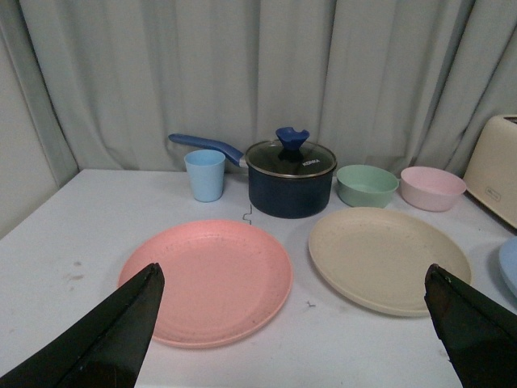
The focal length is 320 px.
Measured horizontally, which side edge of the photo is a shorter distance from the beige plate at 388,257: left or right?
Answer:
right
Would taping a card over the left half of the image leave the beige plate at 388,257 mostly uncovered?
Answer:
yes
